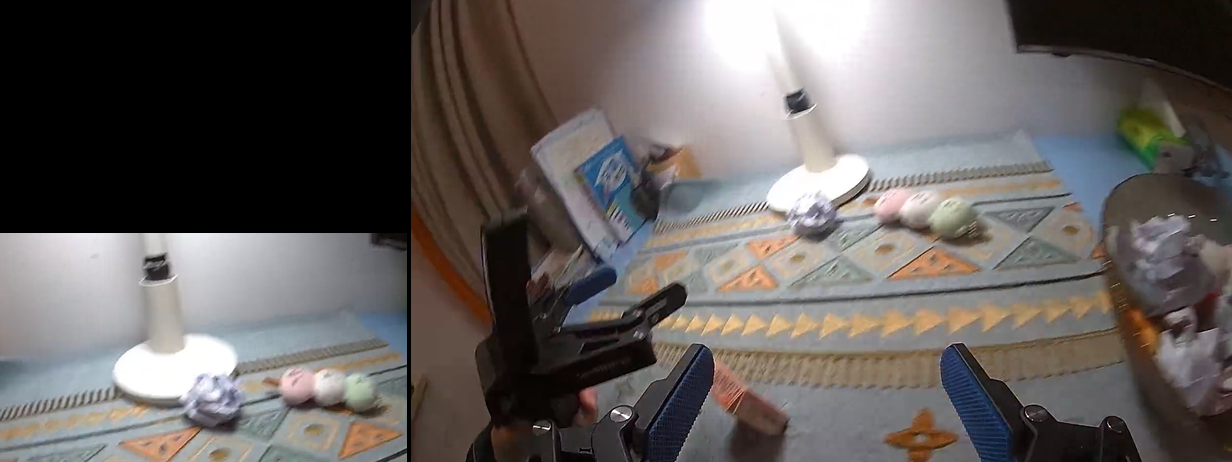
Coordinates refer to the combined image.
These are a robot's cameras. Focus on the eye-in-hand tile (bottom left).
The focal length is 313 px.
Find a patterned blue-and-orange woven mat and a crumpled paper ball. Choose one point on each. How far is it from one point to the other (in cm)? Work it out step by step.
Patterned blue-and-orange woven mat: at (175, 461), depth ≈ 27.9 cm
Crumpled paper ball: at (211, 400), depth ≈ 29.4 cm
Gap in the image plane ≈ 6.5 cm
Depth gap = 29.4 - 27.9 = 1.5 cm
Straight-line distance = sqrt(gap in the image plane^2 + depth gap^2) = sqrt(6.5^2 + 1.5^2) = 6.7 cm
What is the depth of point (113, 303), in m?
0.44
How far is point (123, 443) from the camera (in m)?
0.31
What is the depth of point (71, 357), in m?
0.47
